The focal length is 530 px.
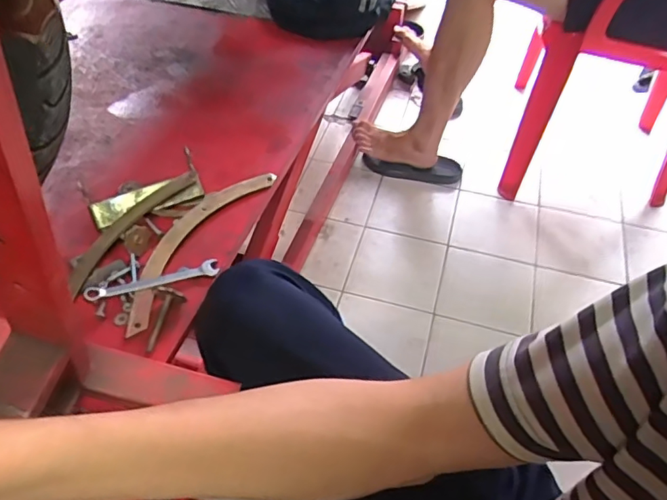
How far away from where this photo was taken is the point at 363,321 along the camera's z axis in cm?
112.1

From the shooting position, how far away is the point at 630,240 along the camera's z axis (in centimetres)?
135.3

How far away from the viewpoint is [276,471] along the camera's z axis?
11.06 inches

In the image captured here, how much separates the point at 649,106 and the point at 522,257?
0.73 metres

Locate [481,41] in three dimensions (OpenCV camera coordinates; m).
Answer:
(0.328, -0.461, 1.184)

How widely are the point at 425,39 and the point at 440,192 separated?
0.59 meters

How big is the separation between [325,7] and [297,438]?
0.82m

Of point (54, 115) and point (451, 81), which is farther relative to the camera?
point (451, 81)

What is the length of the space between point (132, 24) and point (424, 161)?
792 millimetres

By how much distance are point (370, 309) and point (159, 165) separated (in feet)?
1.95

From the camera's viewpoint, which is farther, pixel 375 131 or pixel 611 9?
pixel 375 131

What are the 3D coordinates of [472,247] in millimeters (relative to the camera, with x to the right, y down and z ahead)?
(334, -6, 1284)

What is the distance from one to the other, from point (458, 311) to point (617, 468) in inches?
34.66

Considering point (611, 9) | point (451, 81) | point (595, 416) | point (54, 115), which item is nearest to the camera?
point (595, 416)

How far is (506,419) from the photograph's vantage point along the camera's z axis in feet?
0.98

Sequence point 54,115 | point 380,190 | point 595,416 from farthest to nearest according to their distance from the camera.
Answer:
point 380,190 > point 54,115 > point 595,416

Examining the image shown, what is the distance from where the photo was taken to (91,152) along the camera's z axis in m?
0.71

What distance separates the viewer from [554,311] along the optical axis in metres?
1.17

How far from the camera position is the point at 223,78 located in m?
0.83

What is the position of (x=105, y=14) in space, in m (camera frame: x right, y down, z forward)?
(-0.421, -0.434, 0.986)

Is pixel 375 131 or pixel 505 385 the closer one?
pixel 505 385

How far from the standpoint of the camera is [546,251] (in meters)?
1.28

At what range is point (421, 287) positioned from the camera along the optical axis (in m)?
1.20
